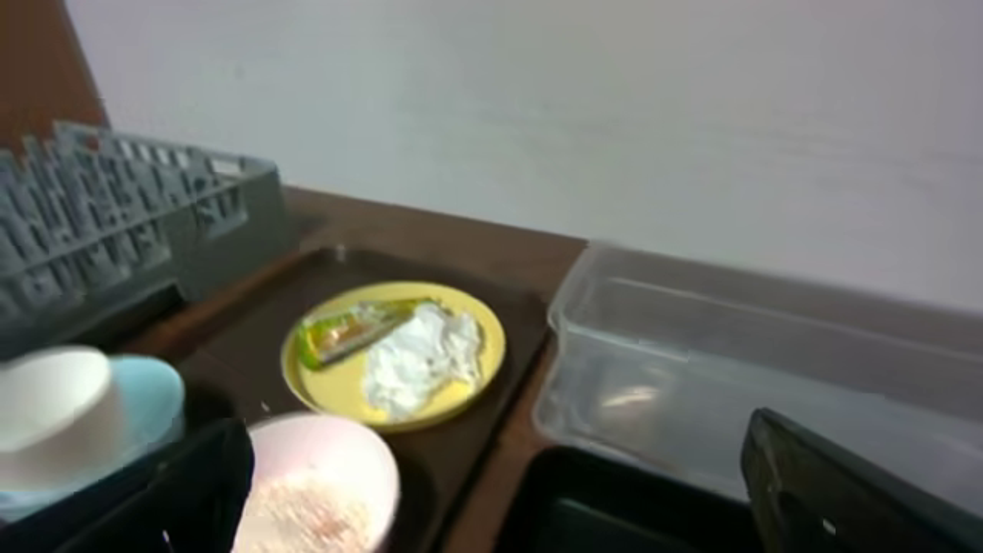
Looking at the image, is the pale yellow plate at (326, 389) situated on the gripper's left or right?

left

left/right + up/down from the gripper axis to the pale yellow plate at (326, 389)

left by 13.0 centimeters / down by 17.8 centimeters

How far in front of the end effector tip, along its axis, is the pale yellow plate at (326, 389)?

~25.1 centimeters

